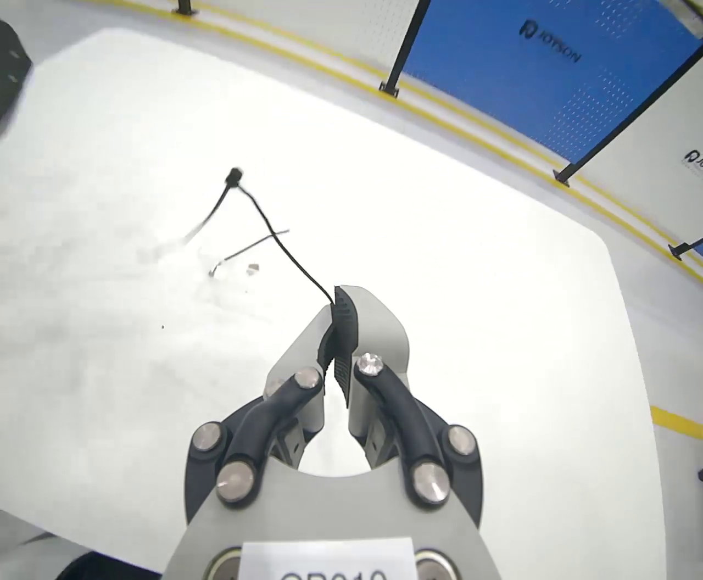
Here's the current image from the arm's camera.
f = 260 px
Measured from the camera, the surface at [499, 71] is 138.5 cm away.
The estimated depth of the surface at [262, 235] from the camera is 29.7 cm.
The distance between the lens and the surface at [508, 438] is 26.8 cm.
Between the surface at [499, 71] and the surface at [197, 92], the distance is 183.7 cm.
